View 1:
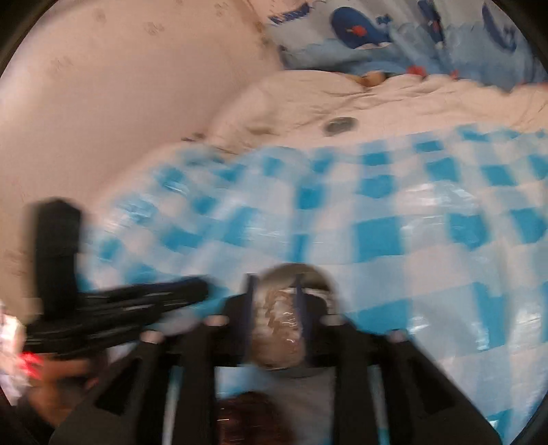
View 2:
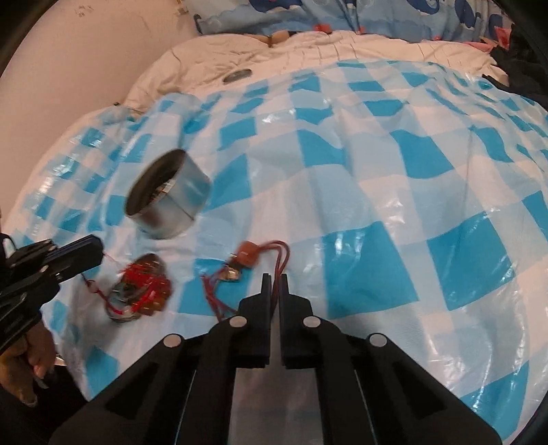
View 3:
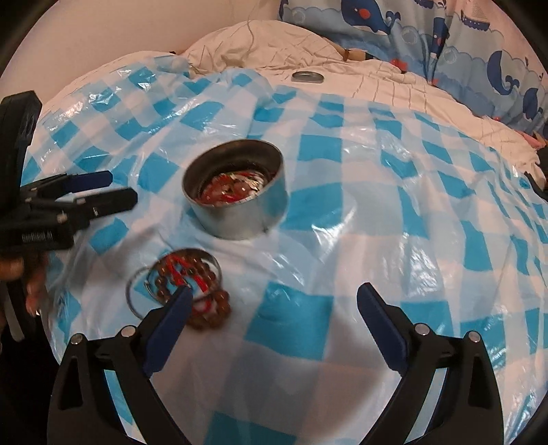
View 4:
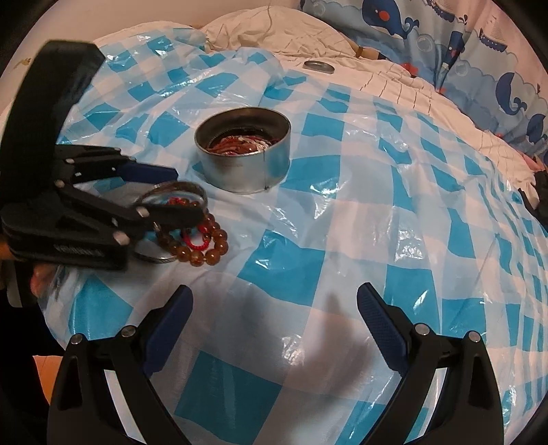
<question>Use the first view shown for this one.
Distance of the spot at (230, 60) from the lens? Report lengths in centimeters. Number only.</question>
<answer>92.3</answer>
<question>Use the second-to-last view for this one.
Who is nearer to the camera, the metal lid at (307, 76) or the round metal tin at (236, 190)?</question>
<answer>round metal tin</answer>
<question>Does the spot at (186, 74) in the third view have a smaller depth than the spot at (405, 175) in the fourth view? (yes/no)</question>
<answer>no</answer>
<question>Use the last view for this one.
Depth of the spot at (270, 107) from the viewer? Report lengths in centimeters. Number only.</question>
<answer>29.6</answer>
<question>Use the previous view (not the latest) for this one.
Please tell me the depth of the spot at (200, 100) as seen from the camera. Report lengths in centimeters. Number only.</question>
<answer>29.5</answer>
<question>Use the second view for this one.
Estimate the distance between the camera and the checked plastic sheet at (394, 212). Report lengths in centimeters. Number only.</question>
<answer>13.4</answer>
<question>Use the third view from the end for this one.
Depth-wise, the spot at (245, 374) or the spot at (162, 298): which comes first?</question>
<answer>spot at (245, 374)</answer>
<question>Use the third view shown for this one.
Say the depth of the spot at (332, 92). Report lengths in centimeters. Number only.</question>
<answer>45.8</answer>
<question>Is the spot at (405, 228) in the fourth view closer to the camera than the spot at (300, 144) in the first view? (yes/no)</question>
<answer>yes</answer>
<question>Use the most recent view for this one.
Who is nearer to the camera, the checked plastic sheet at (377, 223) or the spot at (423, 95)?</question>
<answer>checked plastic sheet at (377, 223)</answer>
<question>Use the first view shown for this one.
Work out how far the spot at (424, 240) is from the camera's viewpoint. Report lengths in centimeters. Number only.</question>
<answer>17.4</answer>
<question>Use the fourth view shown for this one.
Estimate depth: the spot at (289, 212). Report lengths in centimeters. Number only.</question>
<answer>19.1</answer>
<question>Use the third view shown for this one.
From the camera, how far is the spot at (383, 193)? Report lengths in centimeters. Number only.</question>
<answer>17.9</answer>
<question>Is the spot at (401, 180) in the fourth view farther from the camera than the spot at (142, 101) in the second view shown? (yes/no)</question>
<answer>no</answer>
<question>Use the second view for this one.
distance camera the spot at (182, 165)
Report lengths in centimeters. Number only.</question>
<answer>18.6</answer>
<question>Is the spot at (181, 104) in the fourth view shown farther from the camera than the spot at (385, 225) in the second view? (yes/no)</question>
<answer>yes</answer>
